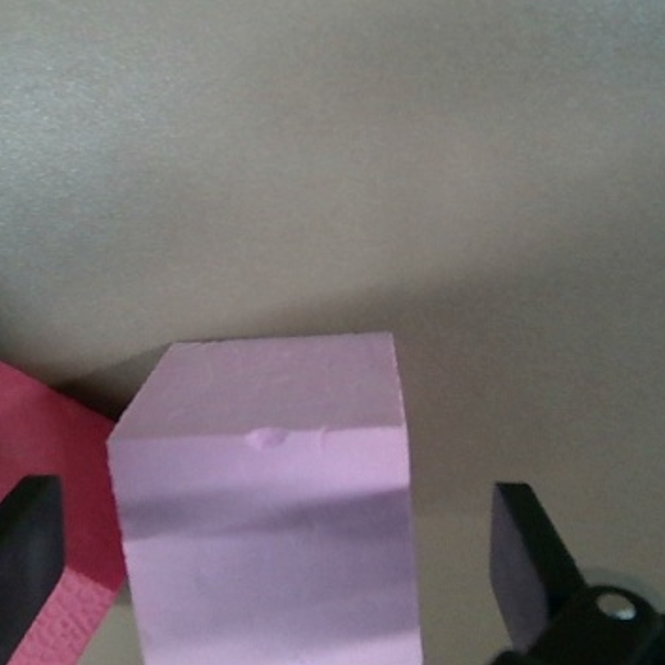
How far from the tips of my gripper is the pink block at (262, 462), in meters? Estimated at 0.021 m.
